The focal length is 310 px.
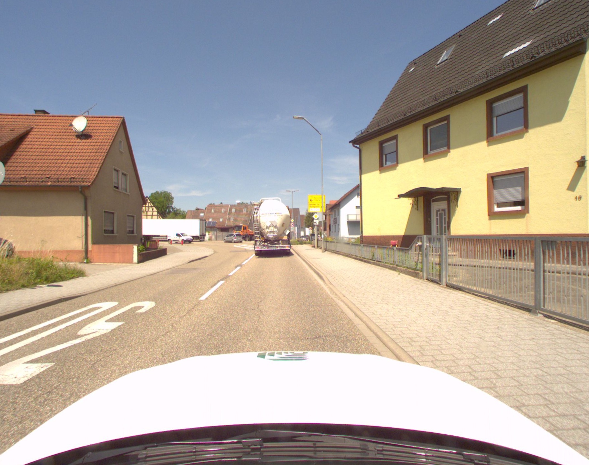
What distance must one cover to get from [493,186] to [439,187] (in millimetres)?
2259

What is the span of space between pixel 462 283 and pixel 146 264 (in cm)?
1445

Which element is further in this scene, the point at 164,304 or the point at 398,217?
the point at 398,217

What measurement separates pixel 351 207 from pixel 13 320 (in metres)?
45.2

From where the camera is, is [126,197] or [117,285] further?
[126,197]

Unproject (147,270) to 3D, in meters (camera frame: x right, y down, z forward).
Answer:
(-6.62, 1.68, 13.60)

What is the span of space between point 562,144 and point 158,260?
19.3 metres

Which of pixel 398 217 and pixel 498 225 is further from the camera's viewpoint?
pixel 398 217

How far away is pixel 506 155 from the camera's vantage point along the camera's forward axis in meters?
12.0

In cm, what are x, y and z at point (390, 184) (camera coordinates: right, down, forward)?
(504, -252, 1691)

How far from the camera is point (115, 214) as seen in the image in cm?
1880

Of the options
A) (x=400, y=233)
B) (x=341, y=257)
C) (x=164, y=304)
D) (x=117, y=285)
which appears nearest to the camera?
(x=164, y=304)

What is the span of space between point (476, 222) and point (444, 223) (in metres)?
1.66

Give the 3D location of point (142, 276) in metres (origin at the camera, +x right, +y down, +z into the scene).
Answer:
(-5.86, 1.67, 11.70)

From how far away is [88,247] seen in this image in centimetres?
1566

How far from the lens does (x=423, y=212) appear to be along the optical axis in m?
15.1

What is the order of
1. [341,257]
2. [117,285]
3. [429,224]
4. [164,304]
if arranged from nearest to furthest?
[164,304] → [117,285] → [429,224] → [341,257]

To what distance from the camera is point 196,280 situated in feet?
34.7

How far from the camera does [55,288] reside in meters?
8.46

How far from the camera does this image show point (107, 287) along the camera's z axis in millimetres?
9100

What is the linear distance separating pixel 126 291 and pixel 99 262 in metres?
8.82

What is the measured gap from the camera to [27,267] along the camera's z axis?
919 cm

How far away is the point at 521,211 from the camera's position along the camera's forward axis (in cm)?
1147
